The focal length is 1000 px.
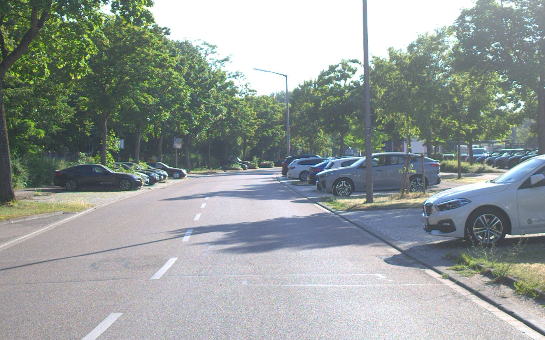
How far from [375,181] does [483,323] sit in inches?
1052

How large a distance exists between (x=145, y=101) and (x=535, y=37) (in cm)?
2862

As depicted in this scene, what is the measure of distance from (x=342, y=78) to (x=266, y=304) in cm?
4263

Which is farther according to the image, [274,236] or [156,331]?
[274,236]

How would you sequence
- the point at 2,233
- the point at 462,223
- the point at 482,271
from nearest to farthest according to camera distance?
the point at 482,271 < the point at 462,223 < the point at 2,233

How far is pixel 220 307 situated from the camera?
10.6 metres

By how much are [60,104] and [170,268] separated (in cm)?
4790

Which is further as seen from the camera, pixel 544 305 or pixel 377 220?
pixel 377 220

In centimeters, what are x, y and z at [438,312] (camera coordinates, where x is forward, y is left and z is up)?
(1008, -167, -143)

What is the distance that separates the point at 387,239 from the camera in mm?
19212

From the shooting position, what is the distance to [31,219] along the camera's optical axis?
27479 millimetres

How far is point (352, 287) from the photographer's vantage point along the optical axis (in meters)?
12.2

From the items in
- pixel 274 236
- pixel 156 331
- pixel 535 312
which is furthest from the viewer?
pixel 274 236

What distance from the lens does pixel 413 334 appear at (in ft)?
29.4

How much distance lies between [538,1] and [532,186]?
68.8ft

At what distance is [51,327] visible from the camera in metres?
9.58

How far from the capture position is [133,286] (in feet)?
41.7

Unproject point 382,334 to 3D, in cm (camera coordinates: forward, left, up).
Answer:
(895, -98, -146)

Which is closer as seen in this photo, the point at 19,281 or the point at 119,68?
the point at 19,281

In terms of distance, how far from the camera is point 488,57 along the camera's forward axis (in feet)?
112

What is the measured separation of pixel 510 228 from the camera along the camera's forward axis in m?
16.0

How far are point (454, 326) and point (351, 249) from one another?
27.0 ft

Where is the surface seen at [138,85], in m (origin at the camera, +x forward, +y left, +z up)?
(55.12, 7.37, 4.63)
